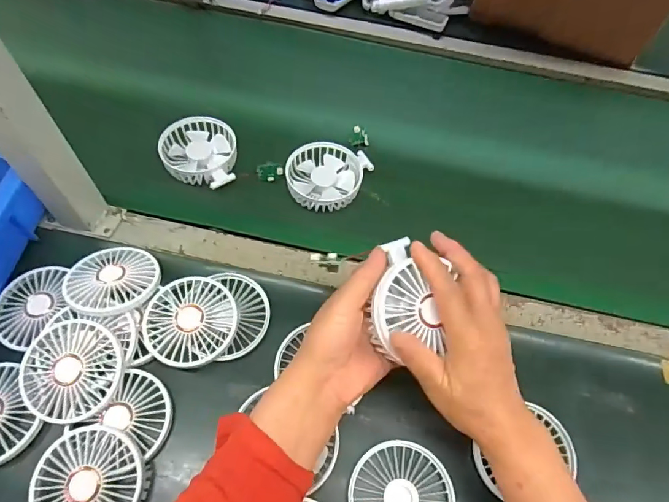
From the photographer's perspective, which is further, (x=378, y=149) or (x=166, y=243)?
(x=378, y=149)

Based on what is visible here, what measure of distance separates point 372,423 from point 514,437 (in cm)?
13.7

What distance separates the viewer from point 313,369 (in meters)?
0.327

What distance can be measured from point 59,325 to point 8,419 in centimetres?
9.1

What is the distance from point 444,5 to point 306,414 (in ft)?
2.188

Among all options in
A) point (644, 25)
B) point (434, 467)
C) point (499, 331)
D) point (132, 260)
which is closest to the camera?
point (499, 331)

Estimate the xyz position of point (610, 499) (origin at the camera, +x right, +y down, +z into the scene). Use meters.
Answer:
(0.242, 0.218, 0.390)

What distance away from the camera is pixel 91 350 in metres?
0.407

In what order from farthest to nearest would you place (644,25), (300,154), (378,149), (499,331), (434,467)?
(378,149) → (644,25) → (300,154) → (434,467) → (499,331)

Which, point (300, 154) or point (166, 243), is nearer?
point (166, 243)

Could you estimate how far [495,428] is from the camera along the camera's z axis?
32.4cm

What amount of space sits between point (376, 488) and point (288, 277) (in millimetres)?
219

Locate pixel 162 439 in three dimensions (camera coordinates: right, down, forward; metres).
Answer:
(-0.153, 0.168, 0.395)

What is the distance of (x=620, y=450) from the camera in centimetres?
41.0

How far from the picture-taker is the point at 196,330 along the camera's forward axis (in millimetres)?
425

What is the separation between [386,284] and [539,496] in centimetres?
18.3

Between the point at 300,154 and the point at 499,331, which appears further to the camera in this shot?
the point at 300,154

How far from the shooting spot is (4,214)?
42.0 cm

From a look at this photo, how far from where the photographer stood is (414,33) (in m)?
0.716

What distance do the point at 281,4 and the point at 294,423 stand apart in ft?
2.165

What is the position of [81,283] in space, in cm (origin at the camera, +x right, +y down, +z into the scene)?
(-25.0, 3.2, 43.9)

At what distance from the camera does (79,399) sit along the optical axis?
39.4cm

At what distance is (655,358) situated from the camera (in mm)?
446
